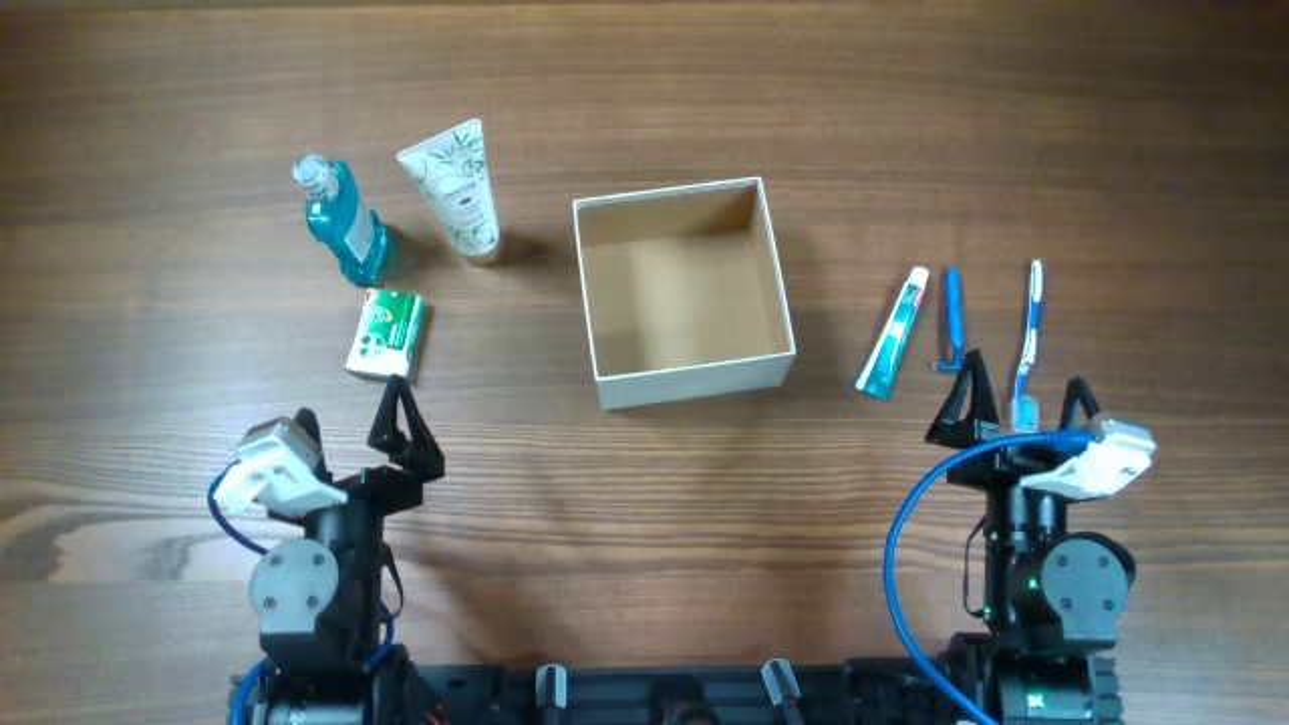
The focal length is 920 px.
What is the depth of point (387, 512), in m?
0.72
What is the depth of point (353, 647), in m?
0.65
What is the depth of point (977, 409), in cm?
67.5
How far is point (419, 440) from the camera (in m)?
0.73
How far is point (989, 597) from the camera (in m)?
0.67
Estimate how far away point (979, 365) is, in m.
0.71
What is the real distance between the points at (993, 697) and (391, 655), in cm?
43.8
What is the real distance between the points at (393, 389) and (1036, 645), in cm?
50.0
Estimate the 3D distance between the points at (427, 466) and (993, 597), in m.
0.43
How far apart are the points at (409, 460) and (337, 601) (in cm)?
13.1
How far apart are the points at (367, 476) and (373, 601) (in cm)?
9.0
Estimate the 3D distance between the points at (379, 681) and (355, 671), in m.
0.02
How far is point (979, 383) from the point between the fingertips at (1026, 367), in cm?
7.0
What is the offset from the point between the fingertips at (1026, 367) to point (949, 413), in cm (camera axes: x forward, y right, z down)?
-1.7, -6.7, 3.6
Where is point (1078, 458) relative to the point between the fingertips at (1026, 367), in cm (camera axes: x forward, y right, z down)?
-0.9, 3.8, 7.2
